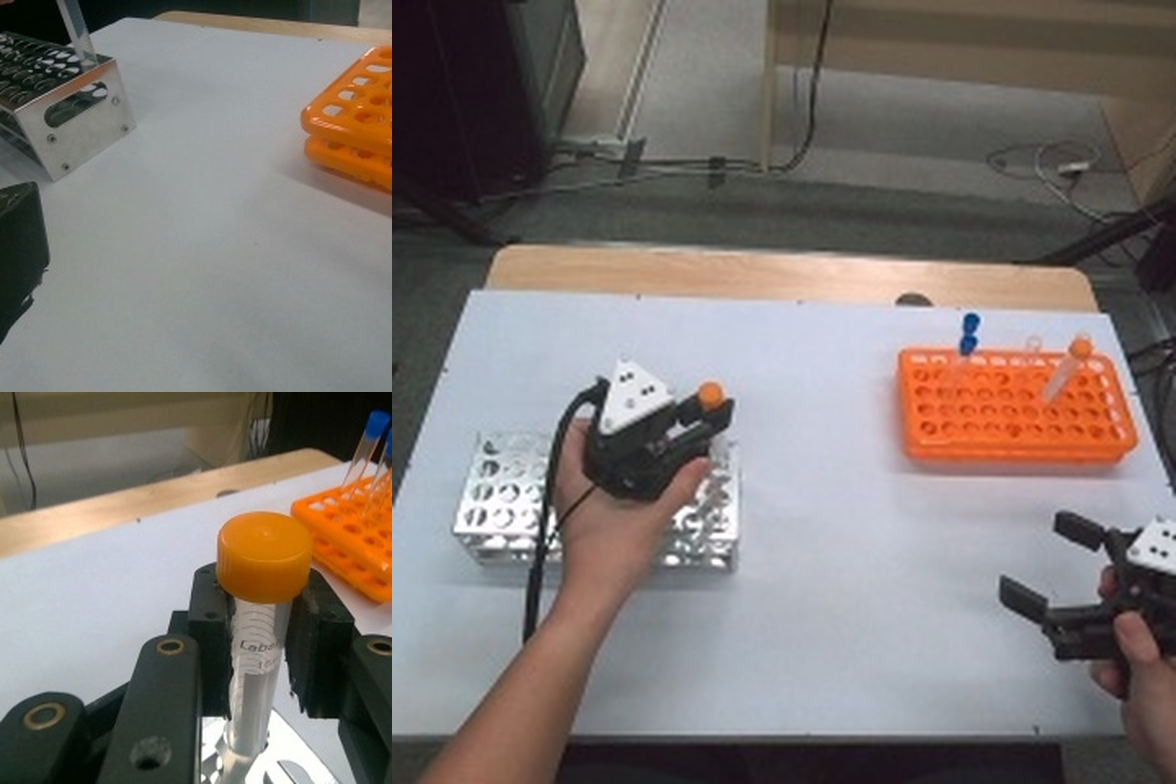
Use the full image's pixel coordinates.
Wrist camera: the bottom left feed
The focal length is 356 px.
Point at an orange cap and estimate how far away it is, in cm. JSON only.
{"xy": [263, 557], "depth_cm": 8.0}
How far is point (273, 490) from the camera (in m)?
0.46
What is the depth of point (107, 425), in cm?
143.5
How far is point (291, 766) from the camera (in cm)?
12.2
